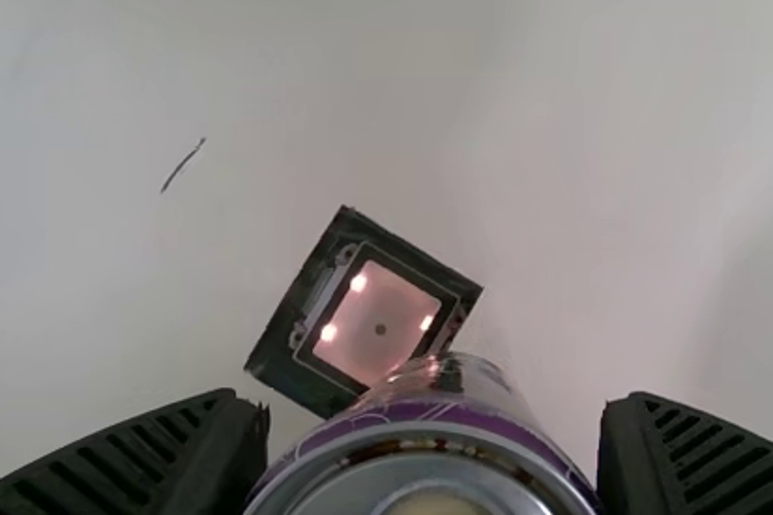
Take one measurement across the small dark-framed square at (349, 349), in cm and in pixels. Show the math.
Actual span: about 7.0 cm
Edge pixels: (312, 410), (413, 245)
Apparent span = sqrt((413 - 312)^2 + (410 - 245)^2) = 193 px
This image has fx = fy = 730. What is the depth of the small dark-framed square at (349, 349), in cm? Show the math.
Depth = focal length * actual span / apparent span = 730 * 7.0 / 193 = 26.5 cm
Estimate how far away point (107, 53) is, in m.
0.257
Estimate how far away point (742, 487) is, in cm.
9.6
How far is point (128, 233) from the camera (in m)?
0.260
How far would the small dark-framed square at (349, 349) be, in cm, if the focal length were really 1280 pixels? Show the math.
Depth = focal length * actual span / apparent span = 1280 * 7.0 / 193 = 46.4 cm
